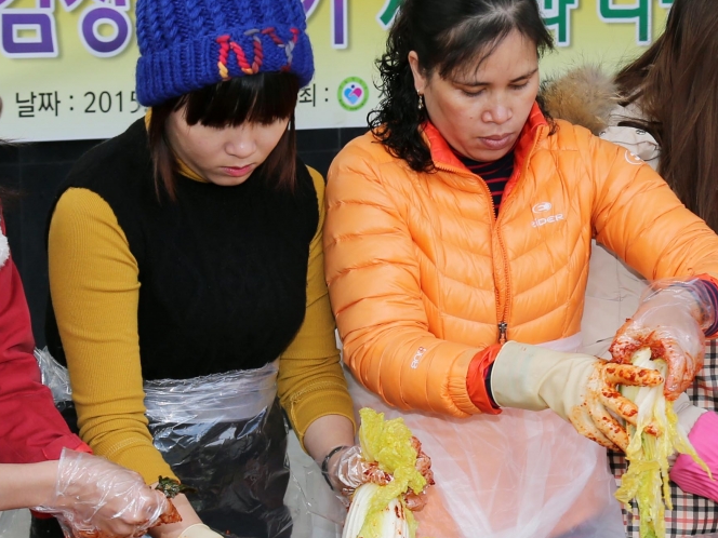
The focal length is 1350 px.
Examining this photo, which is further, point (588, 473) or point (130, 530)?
point (588, 473)

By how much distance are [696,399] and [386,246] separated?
84 cm

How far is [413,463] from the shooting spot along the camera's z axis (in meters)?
2.49

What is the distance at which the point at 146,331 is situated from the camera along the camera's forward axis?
9.18 feet

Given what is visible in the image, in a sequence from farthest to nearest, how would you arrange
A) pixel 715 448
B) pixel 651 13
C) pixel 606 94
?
pixel 651 13 > pixel 606 94 > pixel 715 448

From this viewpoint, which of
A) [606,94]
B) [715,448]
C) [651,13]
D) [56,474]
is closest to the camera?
[56,474]

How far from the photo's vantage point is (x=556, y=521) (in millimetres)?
2980

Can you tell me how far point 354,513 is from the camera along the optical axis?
2.47 metres

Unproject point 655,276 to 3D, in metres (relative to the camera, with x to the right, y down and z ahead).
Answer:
(0.63, 0.01, 2.83)

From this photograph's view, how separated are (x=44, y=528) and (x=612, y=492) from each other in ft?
4.14

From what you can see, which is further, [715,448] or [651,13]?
[651,13]

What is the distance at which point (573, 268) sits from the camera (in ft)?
9.51

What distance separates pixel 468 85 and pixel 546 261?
1.44 feet

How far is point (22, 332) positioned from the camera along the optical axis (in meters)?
2.65

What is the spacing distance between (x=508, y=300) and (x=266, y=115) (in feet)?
2.17

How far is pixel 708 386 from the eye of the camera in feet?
9.87

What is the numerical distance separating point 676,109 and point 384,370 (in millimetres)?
964

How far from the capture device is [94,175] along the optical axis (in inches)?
106

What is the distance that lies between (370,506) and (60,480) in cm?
55

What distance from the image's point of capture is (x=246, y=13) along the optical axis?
8.16 ft

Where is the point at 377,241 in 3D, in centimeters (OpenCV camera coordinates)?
(4, -5, 272)

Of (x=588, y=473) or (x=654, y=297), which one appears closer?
(x=654, y=297)

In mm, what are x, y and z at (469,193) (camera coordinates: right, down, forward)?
(230, -155, 2801)
